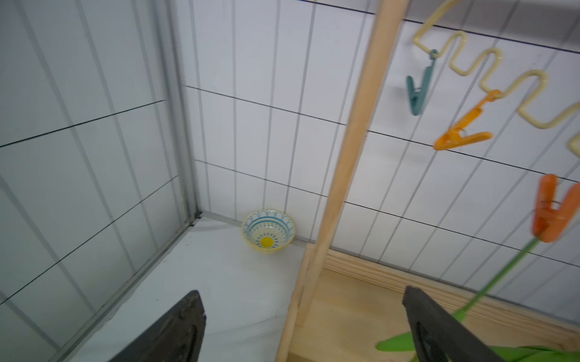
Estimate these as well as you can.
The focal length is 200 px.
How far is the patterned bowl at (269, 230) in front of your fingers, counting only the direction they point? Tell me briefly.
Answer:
Roughly 335 mm ahead of the tips.
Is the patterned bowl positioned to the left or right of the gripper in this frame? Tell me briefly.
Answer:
The patterned bowl? left.
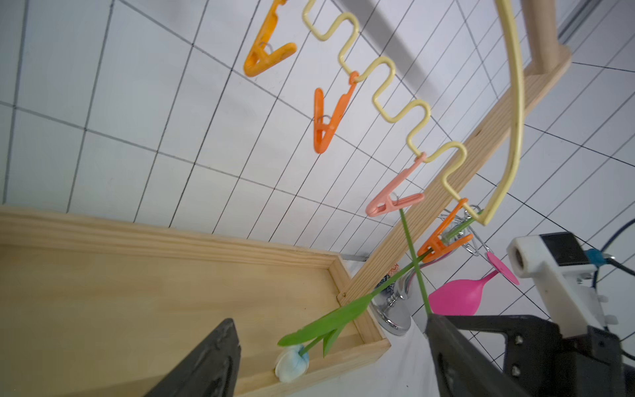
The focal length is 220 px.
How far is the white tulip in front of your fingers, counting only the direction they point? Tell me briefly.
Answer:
Roughly 102 mm ahead of the tips.
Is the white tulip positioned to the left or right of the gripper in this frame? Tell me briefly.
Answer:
The white tulip? left.
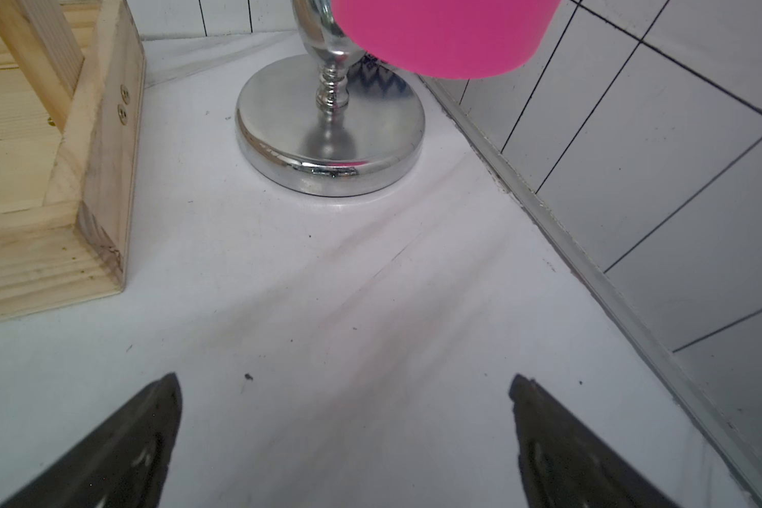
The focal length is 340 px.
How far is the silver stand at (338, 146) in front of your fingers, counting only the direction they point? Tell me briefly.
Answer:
Roughly 164 mm ahead of the tips.
